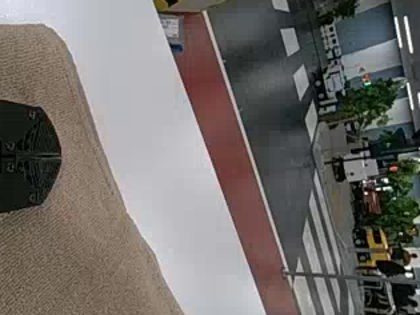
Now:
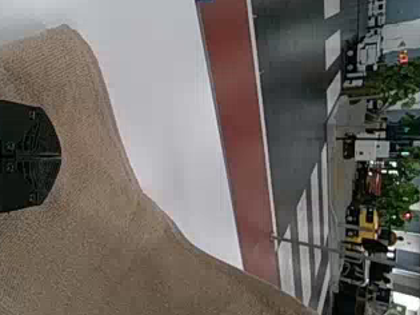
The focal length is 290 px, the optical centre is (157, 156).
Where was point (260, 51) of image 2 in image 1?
[236, 91]
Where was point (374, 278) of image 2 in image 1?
[399, 303]
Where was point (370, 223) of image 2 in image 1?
[379, 244]
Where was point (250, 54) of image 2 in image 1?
[226, 94]
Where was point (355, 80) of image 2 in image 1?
[328, 107]
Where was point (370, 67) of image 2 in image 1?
[339, 93]
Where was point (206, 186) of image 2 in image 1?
[210, 214]
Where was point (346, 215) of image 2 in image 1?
[353, 239]
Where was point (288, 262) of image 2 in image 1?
[307, 298]
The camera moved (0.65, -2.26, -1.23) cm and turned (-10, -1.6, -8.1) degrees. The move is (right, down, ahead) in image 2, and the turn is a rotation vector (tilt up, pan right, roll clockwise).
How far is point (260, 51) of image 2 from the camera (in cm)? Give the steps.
Match in image 1: (236, 91)
Lens distortion: small
Corrected for the turn = (236, 91) rotated by (10, 1.6, 8.1) degrees = (262, 48)
Shift in y = 48 − 51 = -3 px, too small to triangulate
Depth by eye ≈ 281.6 cm
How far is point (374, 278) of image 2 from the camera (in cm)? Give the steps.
Match in image 1: (399, 303)
Lens distortion: small
Corrected for the turn = (399, 303) rotated by (10, 1.6, 8.1) degrees = (375, 277)
Shift in x = 375 − 374 = 1 px, too small to triangulate
Depth by eye ≈ 816.3 cm
